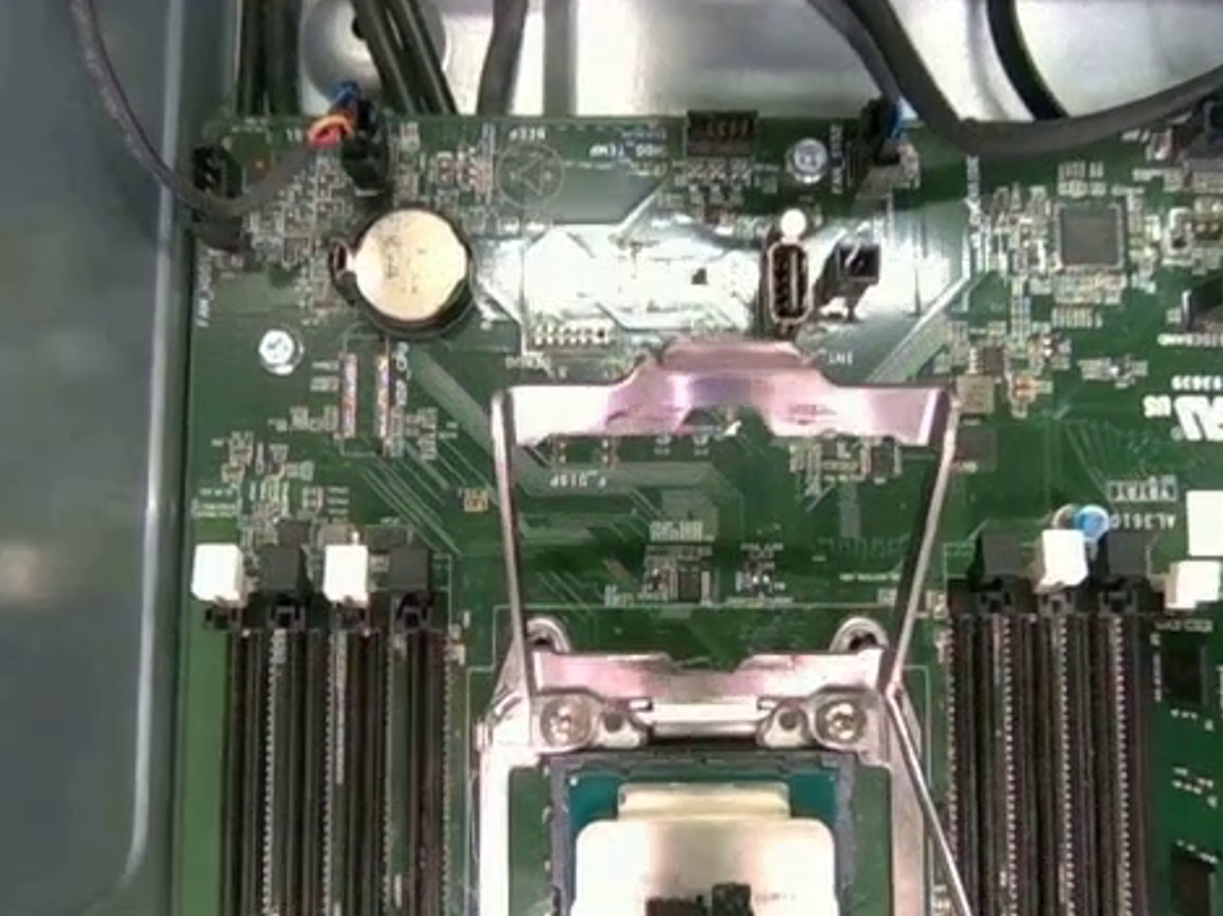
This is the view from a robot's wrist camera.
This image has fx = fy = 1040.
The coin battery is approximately 2.1 centimeters in width.
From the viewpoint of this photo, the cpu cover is 12.9 centimeters away.
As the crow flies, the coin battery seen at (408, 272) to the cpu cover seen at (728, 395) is 7.7 centimeters.
